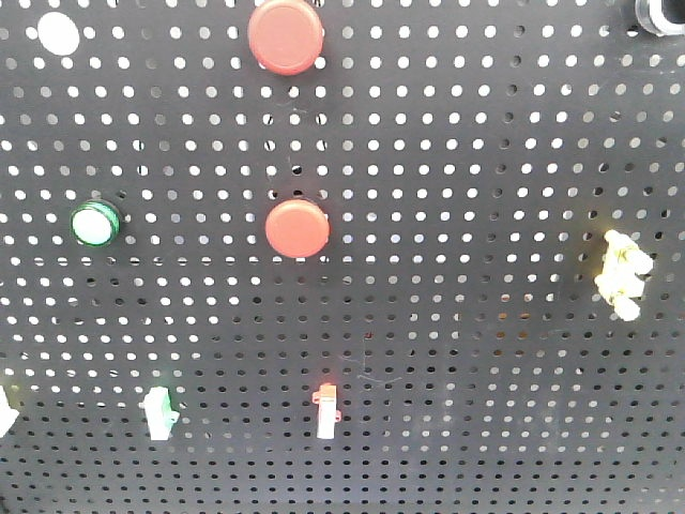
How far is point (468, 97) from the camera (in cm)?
30.9
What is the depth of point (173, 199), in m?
0.334
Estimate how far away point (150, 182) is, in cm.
32.9
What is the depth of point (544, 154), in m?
0.325
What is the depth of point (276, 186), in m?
0.331
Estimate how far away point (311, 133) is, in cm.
31.7
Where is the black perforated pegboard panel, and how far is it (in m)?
(257, 256), 0.353 m
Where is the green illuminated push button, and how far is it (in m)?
(93, 224), 0.329 m
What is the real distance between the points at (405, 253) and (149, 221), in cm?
16.8
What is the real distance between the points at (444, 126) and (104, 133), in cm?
20.5
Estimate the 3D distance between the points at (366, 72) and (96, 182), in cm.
18.0
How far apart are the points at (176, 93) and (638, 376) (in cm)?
38.3
